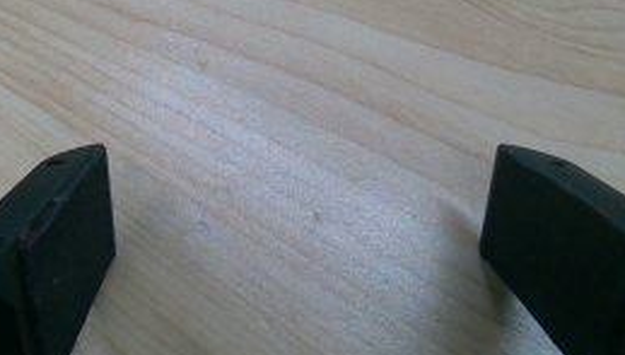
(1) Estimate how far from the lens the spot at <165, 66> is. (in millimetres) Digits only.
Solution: 121
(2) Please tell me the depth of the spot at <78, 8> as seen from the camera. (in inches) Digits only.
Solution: 5.0
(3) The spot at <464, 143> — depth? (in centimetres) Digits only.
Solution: 11.9
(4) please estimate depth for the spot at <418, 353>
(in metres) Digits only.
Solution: 0.099
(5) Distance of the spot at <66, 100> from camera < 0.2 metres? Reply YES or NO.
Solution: YES
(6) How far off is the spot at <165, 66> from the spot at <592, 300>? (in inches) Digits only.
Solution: 3.8
